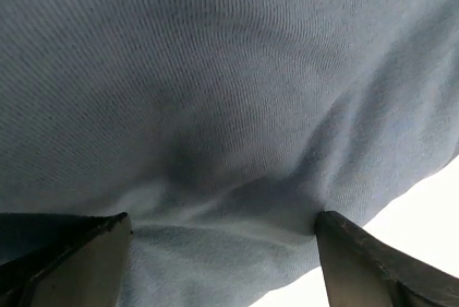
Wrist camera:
How far is the teal-blue cloth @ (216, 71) from where the fingertips are, in cm? Number only.

5.9

